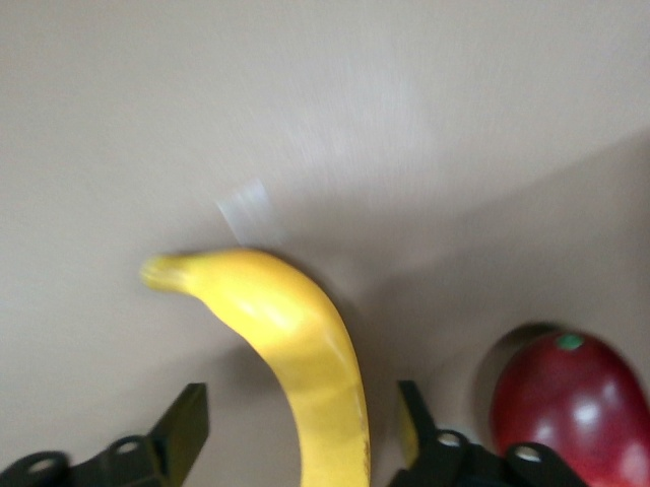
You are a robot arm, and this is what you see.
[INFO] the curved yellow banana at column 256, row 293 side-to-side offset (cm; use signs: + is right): -2.0
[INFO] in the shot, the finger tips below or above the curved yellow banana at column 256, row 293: below
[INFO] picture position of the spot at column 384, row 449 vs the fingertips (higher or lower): lower
